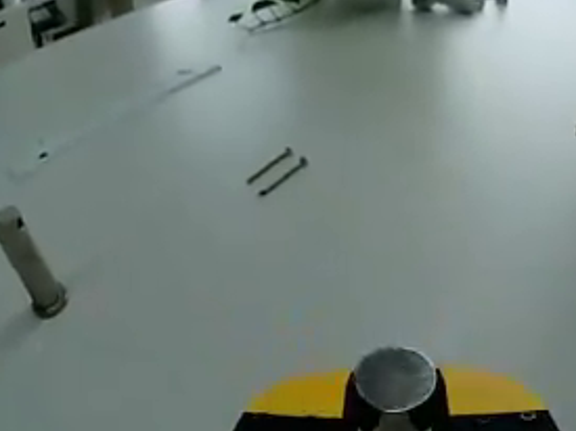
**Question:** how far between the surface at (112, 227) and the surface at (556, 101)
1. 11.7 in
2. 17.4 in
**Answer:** 2

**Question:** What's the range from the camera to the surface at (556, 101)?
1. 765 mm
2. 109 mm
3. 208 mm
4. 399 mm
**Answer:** 4

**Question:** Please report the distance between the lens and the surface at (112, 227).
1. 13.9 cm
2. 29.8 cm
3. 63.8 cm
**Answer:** 2

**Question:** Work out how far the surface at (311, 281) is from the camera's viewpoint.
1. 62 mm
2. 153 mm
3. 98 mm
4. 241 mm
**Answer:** 4

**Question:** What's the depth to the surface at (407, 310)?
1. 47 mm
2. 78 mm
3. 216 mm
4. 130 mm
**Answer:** 3

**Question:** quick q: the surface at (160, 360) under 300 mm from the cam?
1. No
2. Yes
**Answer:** 2

